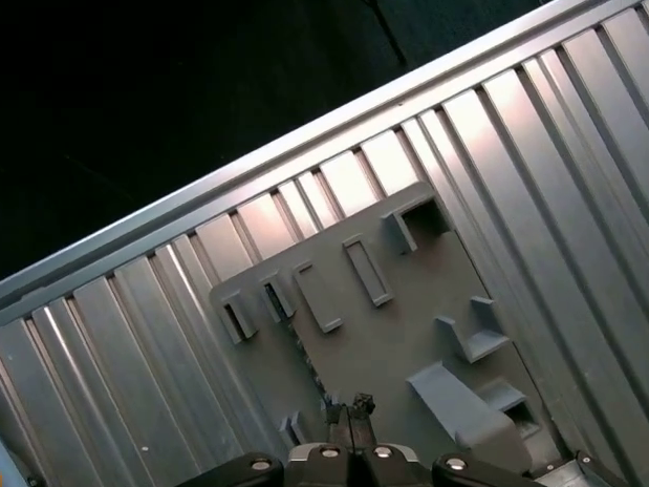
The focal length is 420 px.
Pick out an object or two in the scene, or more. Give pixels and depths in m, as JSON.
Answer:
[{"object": "holder plate", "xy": [405, 337], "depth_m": 0.345}]

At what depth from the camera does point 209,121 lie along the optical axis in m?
1.193

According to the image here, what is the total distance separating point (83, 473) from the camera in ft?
1.132

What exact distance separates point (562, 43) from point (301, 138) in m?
0.244

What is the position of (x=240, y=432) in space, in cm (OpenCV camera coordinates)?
(-7.1, 16.0, 34.8)

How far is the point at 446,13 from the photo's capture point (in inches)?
48.13

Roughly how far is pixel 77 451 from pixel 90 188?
1012mm

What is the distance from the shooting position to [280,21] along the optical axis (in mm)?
1215

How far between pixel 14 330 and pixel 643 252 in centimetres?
54.6

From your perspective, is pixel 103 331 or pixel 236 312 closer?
pixel 236 312

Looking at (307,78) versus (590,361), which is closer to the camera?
(590,361)

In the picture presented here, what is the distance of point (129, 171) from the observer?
46.60 inches

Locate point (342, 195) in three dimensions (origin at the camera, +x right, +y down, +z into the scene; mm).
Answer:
(15, -41, 358)

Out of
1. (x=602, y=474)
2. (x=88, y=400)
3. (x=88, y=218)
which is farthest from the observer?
(x=88, y=218)

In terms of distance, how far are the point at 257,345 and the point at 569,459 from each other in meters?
0.282

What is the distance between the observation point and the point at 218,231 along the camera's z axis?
1.167 feet

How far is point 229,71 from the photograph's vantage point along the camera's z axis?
120.3cm

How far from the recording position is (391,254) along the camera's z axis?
34.9cm
